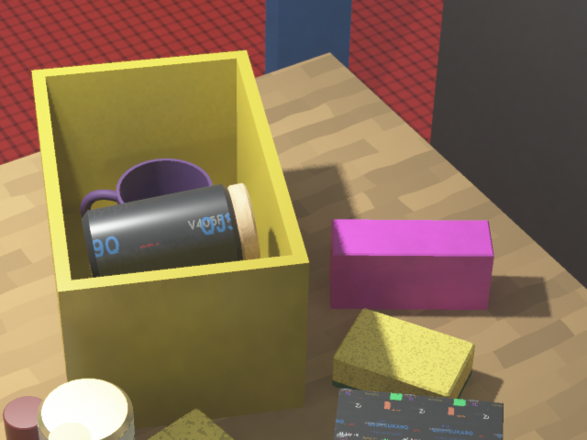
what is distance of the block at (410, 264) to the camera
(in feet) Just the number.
4.7
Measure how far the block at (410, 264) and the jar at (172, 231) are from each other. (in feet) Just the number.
0.8
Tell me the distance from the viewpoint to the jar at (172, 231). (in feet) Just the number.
4.3
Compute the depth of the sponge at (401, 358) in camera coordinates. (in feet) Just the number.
4.5
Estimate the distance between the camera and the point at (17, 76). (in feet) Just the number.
10.7
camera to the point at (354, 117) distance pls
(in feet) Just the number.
5.6
